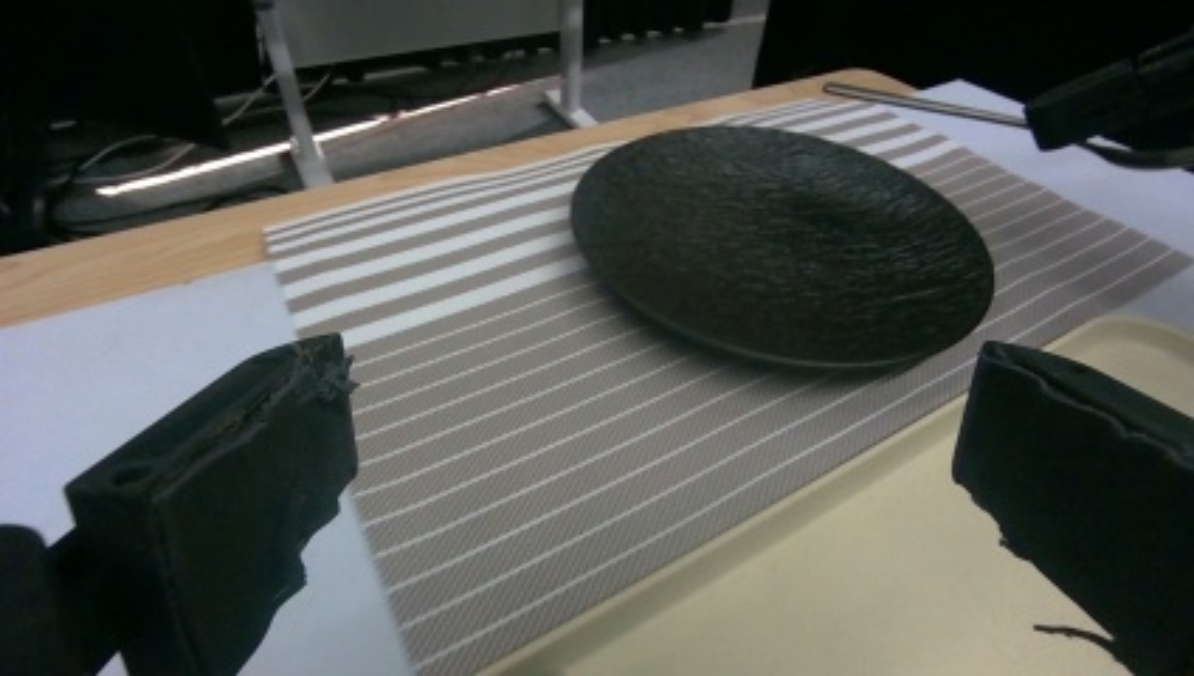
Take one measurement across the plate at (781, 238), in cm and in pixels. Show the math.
True size ≈ 20.3 cm
Edge pixels: (573, 195), (991, 300)
Size in the image = √((991 - 573)² + (300 - 195)²) = 431 px
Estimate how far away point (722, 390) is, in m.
0.257
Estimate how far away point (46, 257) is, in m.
0.330
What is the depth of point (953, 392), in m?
0.261
